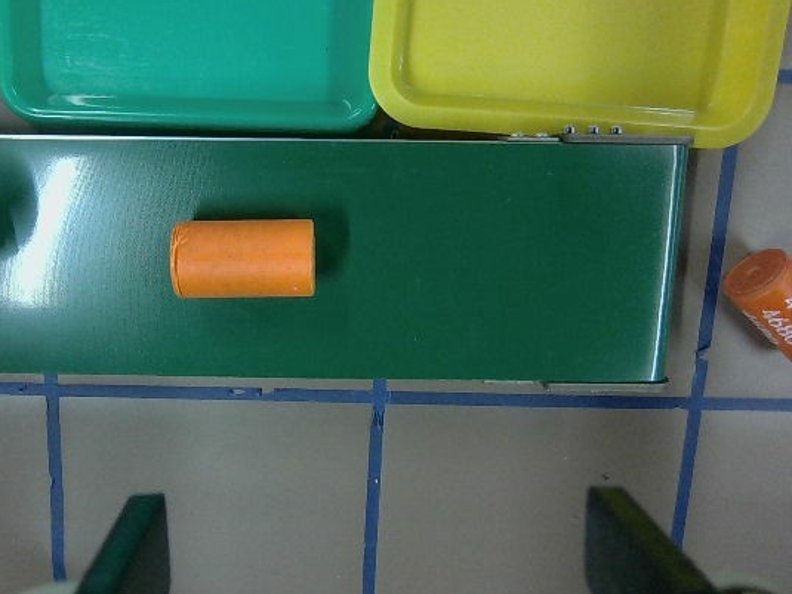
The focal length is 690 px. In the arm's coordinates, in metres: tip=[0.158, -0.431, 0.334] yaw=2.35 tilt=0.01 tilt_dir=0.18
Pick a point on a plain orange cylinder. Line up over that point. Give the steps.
Plain orange cylinder: pixel (221, 258)
Going straight down, the gripper lands at: (345, 297)
Error right in the image ≈ -0.069 m
Error up in the image ≈ 0.031 m
Image right, in the arm's axes = (cos(yaw), sin(yaw)) = (cos(2.35), sin(2.35)) = (-0.703, 0.711)
Image up, in the arm's axes = (-sin(yaw), cos(yaw)) = (-0.711, -0.703)
Move = error right * image right + error up * image up = -0.069 * (-0.703, 0.711) + 0.031 * (-0.711, -0.703) = (0.026, -0.071) m
Target = tip + move = (0.158, -0.431) + (0.026, -0.071) = (0.184, -0.502) m
Distance to move = sqrt(0.026^2 + (-0.071)^2) = 0.076 m
Lined up already (within 0.02 m)? 0.076 >= 0.02, so no
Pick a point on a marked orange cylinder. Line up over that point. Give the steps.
Marked orange cylinder: pixel (757, 286)
Going straight down, the gripper lands at: (345, 297)
Error right in the image ≈ 0.284 m
Error up in the image ≈ -0.009 m
Image right, in the arm's axes = (cos(yaw), sin(yaw)) = (cos(2.35), sin(2.35)) = (-0.703, 0.711)
Image up, in the arm's axes = (-sin(yaw), cos(yaw)) = (-0.711, -0.703)
Move = error right * image right + error up * image up = 0.284 * (-0.703, 0.711) + (-0.009) * (-0.711, -0.703) = (-0.193, 0.208) m
Target = tip + move = (0.158, -0.431) + (-0.193, 0.208) = (-0.035, -0.223) m
Distance to move = sqrt((-0.193)^2 + 0.208^2) = 0.284 m
Lined up already (within 0.02 m)? 0.284 >= 0.02, so no
